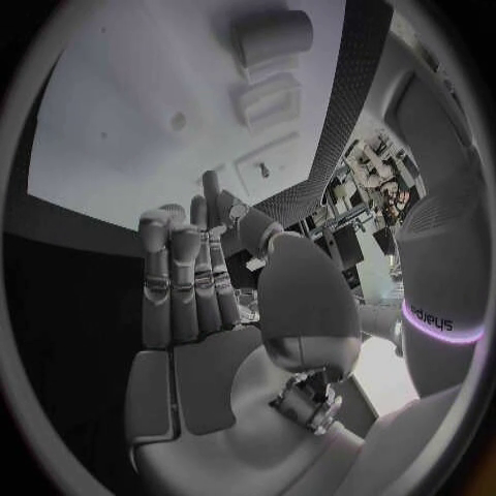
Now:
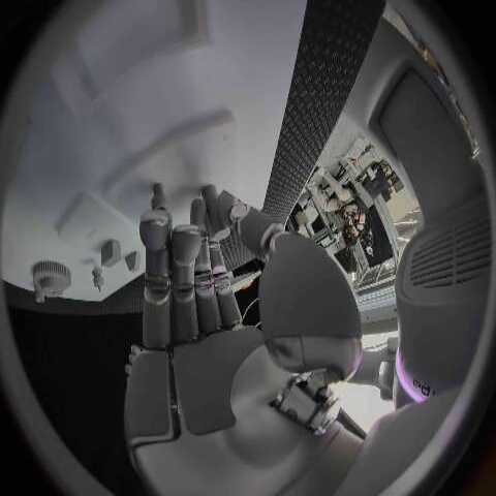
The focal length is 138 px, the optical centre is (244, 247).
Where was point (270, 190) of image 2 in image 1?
[314, 164]
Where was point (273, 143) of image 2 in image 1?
[315, 141]
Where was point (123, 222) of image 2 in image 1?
[234, 181]
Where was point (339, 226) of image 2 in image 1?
[379, 204]
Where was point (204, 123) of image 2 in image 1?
[285, 136]
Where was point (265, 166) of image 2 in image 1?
[310, 153]
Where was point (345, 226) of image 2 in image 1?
[385, 205]
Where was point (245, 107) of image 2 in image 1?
[303, 128]
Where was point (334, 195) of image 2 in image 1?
[374, 171]
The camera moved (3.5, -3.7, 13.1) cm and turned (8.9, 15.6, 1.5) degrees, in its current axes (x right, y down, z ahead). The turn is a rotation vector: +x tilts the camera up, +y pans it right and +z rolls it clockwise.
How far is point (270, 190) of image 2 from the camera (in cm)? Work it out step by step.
In image 1: (314, 164)
Lens distortion: too large to triangulate
Depth ≈ 21.6 cm
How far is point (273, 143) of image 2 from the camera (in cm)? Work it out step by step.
In image 1: (315, 141)
Lens distortion: too large to triangulate
Depth ≈ 12.7 cm
